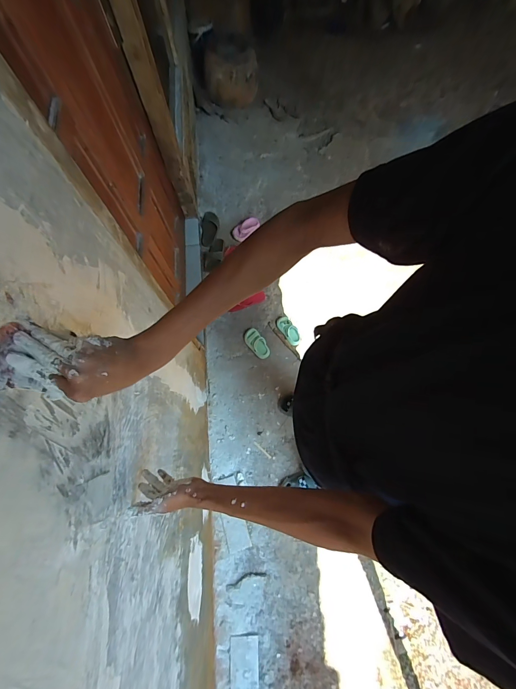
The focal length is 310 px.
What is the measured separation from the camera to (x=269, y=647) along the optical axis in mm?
1249

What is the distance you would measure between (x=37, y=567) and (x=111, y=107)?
1.119m

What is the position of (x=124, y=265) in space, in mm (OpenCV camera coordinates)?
(-288, -171, 661)

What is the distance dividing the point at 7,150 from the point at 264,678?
1.792 m

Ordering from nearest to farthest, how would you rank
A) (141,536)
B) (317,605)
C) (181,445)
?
(141,536)
(181,445)
(317,605)

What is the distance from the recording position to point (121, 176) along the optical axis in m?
0.939

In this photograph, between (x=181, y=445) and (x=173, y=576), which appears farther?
(x=181, y=445)

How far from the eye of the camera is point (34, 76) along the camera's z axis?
0.590 m

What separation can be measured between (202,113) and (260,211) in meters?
0.906

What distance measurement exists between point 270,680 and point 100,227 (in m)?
1.708

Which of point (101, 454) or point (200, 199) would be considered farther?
point (200, 199)

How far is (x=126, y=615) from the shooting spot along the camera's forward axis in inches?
21.01

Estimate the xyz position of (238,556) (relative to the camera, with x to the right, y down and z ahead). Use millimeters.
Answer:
(-87, 929, 1340)

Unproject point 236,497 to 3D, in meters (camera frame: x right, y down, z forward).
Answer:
(-0.034, 0.239, 0.479)

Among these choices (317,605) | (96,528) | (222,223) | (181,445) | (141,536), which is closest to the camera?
(96,528)

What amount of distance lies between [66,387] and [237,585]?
1359mm

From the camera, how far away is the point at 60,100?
2.094 ft

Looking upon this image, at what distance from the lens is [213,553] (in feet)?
4.326

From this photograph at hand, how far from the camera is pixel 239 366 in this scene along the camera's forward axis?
1.559 m

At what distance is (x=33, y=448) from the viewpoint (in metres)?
0.358

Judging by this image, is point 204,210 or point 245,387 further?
point 204,210

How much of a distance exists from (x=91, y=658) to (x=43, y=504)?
0.859 feet

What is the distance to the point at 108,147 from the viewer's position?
2.838 ft
